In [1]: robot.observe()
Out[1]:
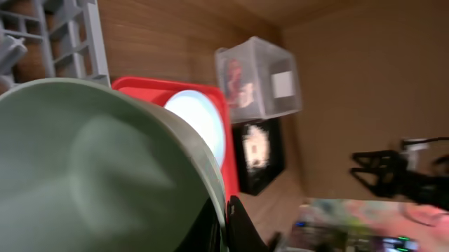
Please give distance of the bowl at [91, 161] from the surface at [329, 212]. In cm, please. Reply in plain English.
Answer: Approximately 268.6 cm.
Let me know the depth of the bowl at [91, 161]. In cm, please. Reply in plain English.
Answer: I'd say 14.0 cm.
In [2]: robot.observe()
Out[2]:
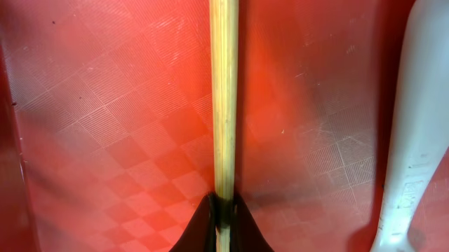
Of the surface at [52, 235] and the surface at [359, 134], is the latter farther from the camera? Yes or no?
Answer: no
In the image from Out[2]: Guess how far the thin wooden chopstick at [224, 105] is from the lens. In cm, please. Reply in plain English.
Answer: It's 7.0 cm away.
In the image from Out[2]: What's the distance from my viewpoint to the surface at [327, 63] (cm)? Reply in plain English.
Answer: The surface at [327, 63] sits about 6.6 cm away.
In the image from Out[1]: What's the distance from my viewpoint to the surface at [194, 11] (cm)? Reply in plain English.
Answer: Close to 49.1 cm.
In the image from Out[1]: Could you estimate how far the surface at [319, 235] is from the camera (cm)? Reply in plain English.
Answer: Approximately 226.2 cm.
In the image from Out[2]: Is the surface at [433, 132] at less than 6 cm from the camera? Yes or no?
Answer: no
